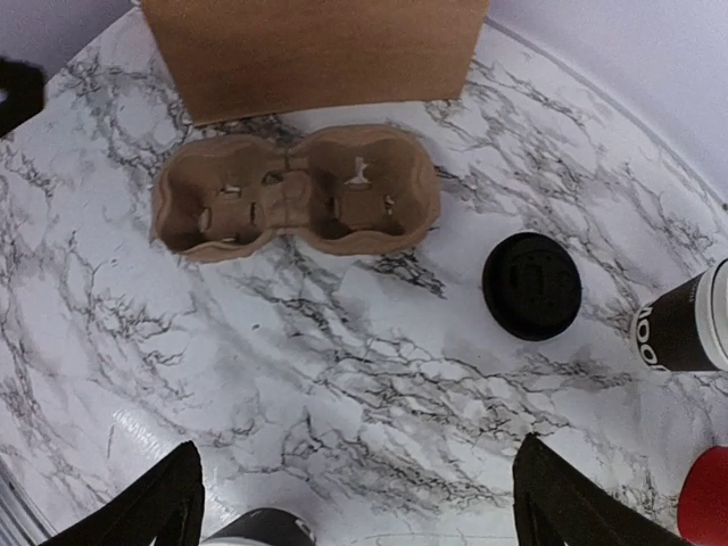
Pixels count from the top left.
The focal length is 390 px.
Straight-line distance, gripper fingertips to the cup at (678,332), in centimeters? 27.1 cm.
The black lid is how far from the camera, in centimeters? 28.3 cm.
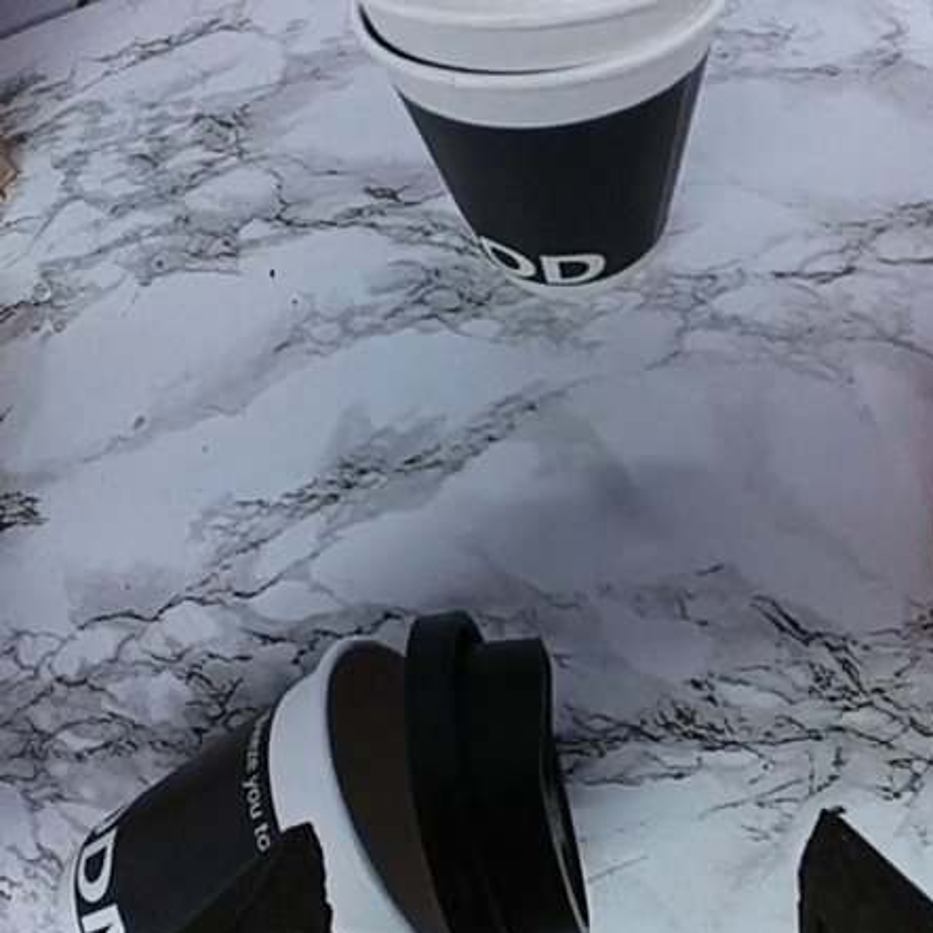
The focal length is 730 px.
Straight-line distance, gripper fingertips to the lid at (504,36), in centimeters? 13.6 cm.
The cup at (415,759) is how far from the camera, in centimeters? 12.5 cm.
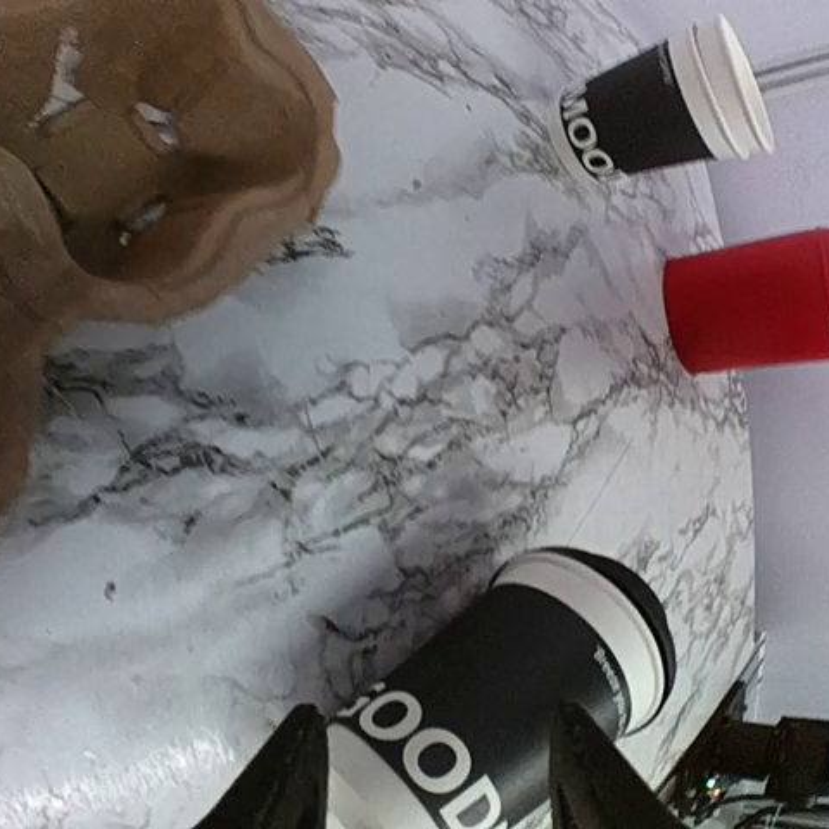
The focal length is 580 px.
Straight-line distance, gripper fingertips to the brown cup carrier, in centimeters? 16.6 cm.
